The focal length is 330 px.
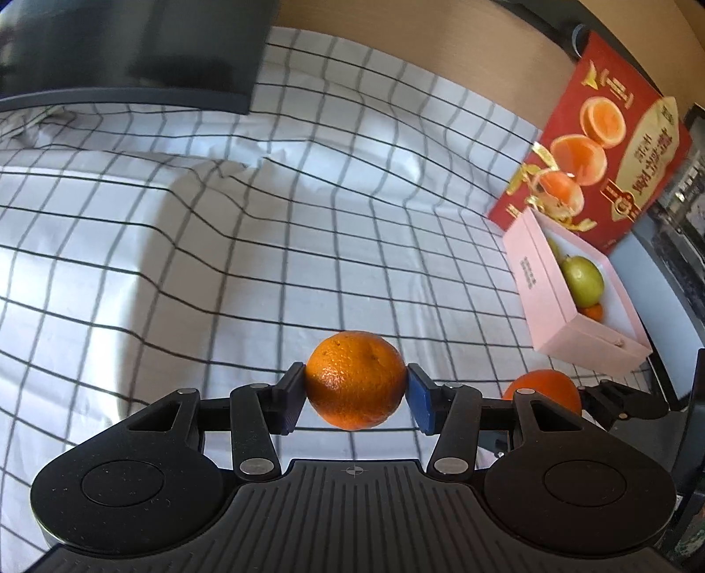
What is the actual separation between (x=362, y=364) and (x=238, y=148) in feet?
0.982

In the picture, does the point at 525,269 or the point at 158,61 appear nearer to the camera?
the point at 158,61

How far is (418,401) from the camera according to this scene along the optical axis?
0.111 metres

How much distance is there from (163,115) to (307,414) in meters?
0.358

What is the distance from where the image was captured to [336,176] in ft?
1.165

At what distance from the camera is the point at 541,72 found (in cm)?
34.1

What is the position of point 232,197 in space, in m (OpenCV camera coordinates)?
(-0.113, -0.087, 0.287)

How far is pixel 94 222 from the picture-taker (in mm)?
183

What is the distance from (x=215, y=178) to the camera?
0.912ft

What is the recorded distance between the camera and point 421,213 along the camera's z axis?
40.5 centimetres

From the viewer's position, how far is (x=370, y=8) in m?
0.286

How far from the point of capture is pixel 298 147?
1.103ft

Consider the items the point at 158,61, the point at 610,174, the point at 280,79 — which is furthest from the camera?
the point at 610,174

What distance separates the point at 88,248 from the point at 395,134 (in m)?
0.338

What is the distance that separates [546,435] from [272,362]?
0.593 ft

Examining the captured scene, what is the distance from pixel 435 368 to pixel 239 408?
20.1cm

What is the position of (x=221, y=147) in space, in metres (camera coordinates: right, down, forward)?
(-0.142, -0.155, 0.314)

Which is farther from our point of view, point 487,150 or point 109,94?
point 487,150

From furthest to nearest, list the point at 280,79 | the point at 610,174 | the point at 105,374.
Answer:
the point at 610,174, the point at 280,79, the point at 105,374

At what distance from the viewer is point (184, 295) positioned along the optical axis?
21.1cm

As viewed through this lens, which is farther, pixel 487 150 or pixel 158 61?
pixel 487 150

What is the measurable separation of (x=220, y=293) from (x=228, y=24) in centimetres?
22.5

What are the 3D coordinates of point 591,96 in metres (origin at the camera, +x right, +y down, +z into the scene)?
(0.314, -0.256, 0.294)
